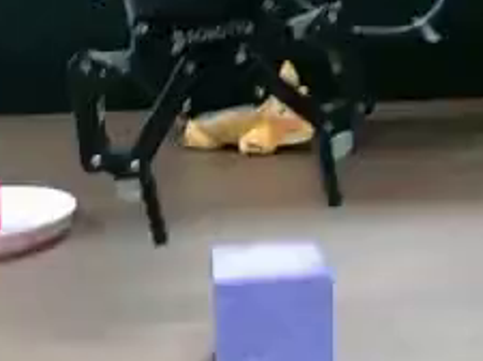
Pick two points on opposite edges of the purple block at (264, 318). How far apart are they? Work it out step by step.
Physical size ≈ 6.0 cm
Opposite edges: (213, 318), (333, 318)
Size in the image = 333 − 213 = 120 px
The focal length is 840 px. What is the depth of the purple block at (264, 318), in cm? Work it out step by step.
Depth = focal length × physical size / size in the image = 840 × 6.0 / 120 = 42.0 cm
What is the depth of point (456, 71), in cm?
161.2
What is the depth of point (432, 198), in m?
0.82
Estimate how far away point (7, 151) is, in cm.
114.4
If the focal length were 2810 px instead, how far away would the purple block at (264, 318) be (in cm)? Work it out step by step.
Depth = focal length × physical size / size in the image = 2810 × 6.0 / 120 = 140.5 cm
